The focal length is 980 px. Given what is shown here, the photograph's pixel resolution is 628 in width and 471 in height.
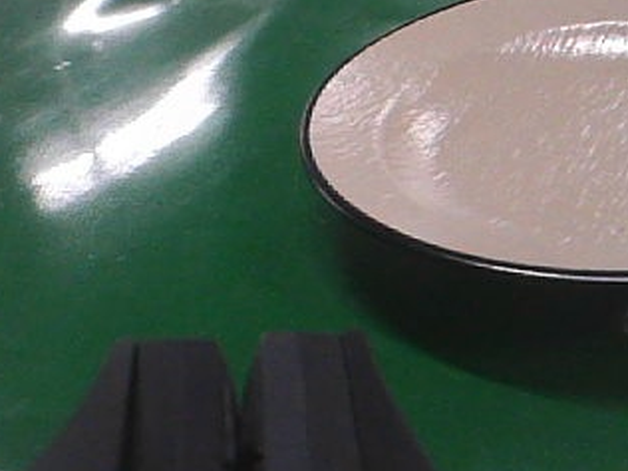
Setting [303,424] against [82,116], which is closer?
[303,424]

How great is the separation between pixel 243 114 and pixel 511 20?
0.142 metres

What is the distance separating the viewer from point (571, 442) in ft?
0.982

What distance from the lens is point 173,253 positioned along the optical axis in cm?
40.8

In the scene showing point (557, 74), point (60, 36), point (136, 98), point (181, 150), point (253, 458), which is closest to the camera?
point (253, 458)

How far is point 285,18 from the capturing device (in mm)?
597

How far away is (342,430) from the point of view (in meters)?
0.099

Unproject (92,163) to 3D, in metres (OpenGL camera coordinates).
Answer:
(-0.112, 0.036, -0.487)

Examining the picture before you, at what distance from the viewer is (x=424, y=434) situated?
313 millimetres

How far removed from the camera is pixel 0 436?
13.37 inches

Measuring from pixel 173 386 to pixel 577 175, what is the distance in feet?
0.951

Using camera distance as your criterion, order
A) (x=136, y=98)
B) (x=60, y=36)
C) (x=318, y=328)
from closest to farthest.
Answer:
(x=318, y=328) → (x=136, y=98) → (x=60, y=36)

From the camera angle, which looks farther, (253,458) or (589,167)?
(589,167)

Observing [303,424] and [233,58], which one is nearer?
[303,424]

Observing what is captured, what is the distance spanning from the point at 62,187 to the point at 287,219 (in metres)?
0.128

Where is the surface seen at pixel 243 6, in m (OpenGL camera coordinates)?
(-0.045, 0.149, -0.628)

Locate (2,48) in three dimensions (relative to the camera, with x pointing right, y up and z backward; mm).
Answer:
(-210, 126, -645)

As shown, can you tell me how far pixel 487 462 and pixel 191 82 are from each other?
0.313 meters

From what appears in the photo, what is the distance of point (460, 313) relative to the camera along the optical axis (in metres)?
0.352

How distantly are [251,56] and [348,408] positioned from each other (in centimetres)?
47.4

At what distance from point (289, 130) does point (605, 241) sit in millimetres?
183

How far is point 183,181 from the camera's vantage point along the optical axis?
1.490 ft

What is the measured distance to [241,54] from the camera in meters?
0.564
